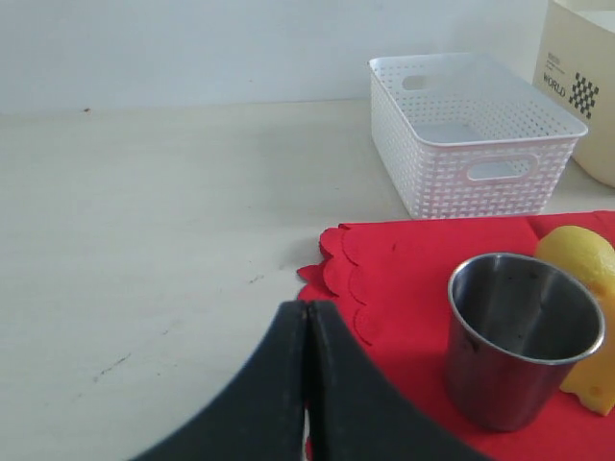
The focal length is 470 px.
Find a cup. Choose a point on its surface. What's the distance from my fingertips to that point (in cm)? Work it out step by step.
Where the fingertips would meet: at (312, 335), depth: about 12.0 cm
Cup: at (526, 321), depth: about 29.2 cm
Ahead = object depth - fingertip depth = 29.2 - 12.0 = 17.2 cm
Right of the fingertips: about 13.3 cm
Down from the fingertips: about 3.7 cm
Distance = sqrt(ahead^2 + right^2 + down^2) = sqrt(17.2^2 + 13.3^2 + 3.7^2) = 22.1 cm
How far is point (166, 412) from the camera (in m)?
0.295
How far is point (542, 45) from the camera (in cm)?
56.9
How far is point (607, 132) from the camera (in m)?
0.467
